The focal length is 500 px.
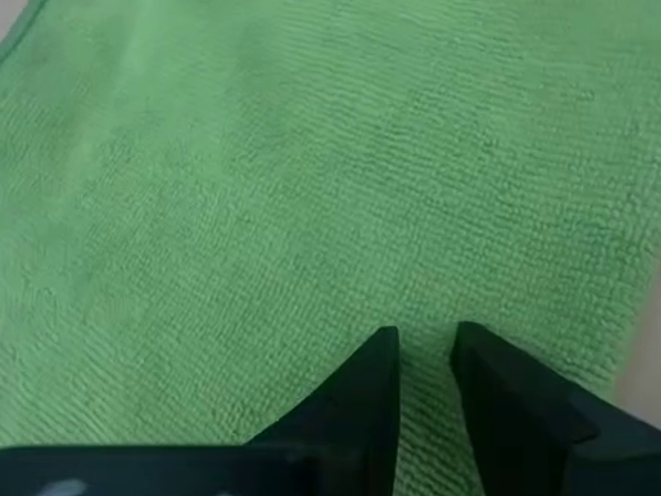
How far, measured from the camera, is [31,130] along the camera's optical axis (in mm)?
168

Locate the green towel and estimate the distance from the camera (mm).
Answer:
(421, 271), 110 mm

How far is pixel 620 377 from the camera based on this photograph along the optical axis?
8.5cm

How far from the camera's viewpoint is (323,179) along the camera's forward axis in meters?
0.126

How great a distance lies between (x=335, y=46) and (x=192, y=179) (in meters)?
0.054

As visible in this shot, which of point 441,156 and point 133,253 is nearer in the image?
point 441,156

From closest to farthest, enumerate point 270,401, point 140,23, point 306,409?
point 306,409 < point 270,401 < point 140,23

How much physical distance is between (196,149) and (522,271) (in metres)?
0.095

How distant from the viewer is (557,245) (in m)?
0.099

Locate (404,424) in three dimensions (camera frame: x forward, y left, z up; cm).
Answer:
(10.1, -1.5, -3.7)

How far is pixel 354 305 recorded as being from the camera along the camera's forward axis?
11.3 cm

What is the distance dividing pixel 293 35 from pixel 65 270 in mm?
93

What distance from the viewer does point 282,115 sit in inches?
5.42

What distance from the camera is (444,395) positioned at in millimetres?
100

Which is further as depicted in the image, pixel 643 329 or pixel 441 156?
pixel 441 156

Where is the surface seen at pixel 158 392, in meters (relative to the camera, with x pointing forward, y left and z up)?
(0.124, 0.042, -0.035)

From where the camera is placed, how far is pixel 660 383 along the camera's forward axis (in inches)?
3.22

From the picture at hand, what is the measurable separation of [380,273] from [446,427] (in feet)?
0.119
